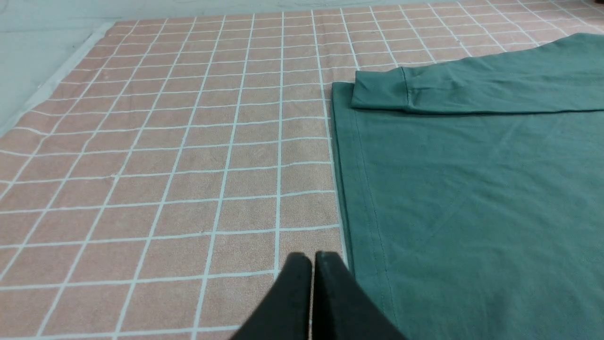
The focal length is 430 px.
what depth is the hem at pixel (364, 189) at
(Unit: meters) Tell me briefly.
Answer:
I'd say 0.347 m.
Give the 3D distance separating point (185, 51) and the hem at pixel (364, 189). (Unit: meters) Tell me briefly.
Answer:
That's roughly 0.385 m.
Depth reading at point (289, 240)? (Unit: meters) Tell me briefly.
Answer:
0.309 m, roughly.
I'd like to know the distance between point (289, 240) and point (104, 309). (Unit: meters) Tell me briefly.
Answer:
0.127 m
Is point (275, 120) less than 0.89 m from the camera? Yes or no?
Answer:
Yes.
